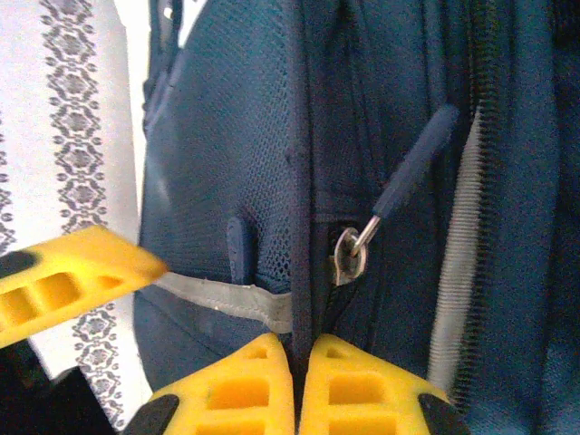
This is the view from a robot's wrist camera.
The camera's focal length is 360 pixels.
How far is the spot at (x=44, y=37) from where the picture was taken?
540 mm
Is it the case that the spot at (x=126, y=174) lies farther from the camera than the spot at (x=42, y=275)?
Yes
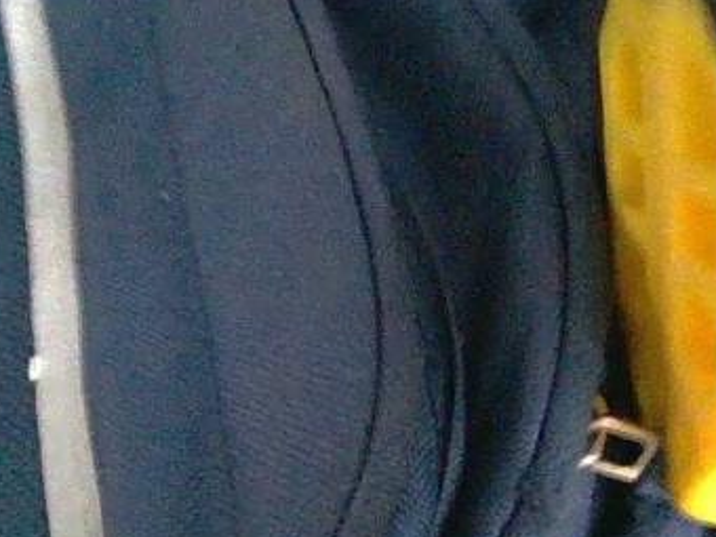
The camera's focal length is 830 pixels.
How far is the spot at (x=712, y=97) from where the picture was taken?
75 mm
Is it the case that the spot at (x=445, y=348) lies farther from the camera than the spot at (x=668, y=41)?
Yes
